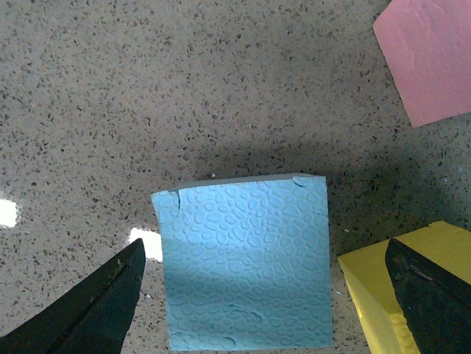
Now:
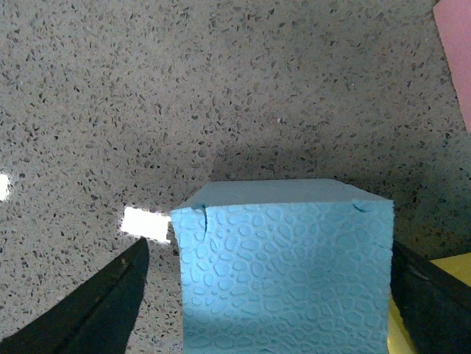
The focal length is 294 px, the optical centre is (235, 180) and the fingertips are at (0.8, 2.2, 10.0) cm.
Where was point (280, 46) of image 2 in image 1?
[248, 64]
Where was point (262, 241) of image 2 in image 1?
[224, 214]
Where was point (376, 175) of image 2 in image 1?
[337, 168]
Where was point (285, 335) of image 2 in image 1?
[247, 292]
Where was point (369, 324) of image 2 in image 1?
[315, 279]
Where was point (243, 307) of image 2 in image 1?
[212, 270]
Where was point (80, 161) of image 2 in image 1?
[83, 169]
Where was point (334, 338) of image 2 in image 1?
[287, 293]
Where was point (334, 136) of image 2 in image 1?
[298, 136]
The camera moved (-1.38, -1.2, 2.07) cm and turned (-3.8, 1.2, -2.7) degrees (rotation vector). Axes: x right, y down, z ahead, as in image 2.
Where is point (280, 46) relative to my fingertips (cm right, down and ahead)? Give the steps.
In image 1: (248, 64)
Lens distortion: small
Corrected for the turn = (248, 64) rotated by (3.8, -1.2, 2.7) degrees = (248, 42)
Parallax in x = 248 - 280 = -32 px
Pixels from centre = 248 - 235 = 13 px
Depth = (focal length * move right - pixels from centre * move ahead) / parallax = (294 * (-1.38) - 13 * 2.07) / (-32) = (-405.72 - 26.91) / (-32) = -432.63 / (-32) = 13.5 cm
Right of the camera = (x - centre x) * depth / focal length = (280 - 235) * 13.5 / 294 = 2.1 cm
Down from the camera = (y - centre y) * depth / focal length = (46 - 180) * 13.5 / 294 = -6.2 cm
From the fingertips = (right, down, depth) - fingertips = (2.1, -6.2, 13.5) - (0.8, 2.2, 10.0) = (1.3, -8.4, 3.5) cm
Between the fingers? no
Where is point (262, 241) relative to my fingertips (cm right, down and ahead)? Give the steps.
In image 1: (224, 214)
Lens distortion: small
Corrected for the turn = (224, 214) rotated by (3.8, -1.2, 2.7) degrees = (217, 194)
Parallax in y = 194 - 241 = -47 px
Pixels from centre = 194 - 180 = 14 px
Depth = (focal length * move down - pixels from centre * move ahead) / parallax = (294 * (-1.2) - 14 * 2.07) / (-47) = (-352.8 - 28.98) / (-47) = -381.78 / (-47) = 8.1 cm
Right of the camera = (x - centre x) * depth / focal length = (262 - 235) * 8.1 / 294 = 0.7 cm
Down from the camera = (y - centre y) * depth / focal length = (241 - 180) * 8.1 / 294 = 1.7 cm
From the fingertips = (right, down, depth) - fingertips = (0.7, 1.7, 8.1) - (0.8, 2.2, 10.0) = (-0.1, -0.5, -1.9) cm
Between the fingers? maybe
